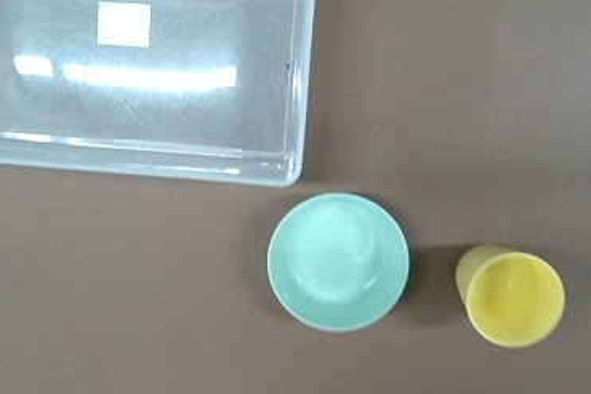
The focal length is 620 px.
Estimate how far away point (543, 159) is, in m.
0.552
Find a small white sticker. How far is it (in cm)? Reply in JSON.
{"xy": [124, 23], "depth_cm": 53.7}
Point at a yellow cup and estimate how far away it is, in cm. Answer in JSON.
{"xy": [514, 297], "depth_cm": 54.3}
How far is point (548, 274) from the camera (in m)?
0.493
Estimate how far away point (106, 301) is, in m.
0.581
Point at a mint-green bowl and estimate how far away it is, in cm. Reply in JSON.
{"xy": [335, 260], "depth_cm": 56.9}
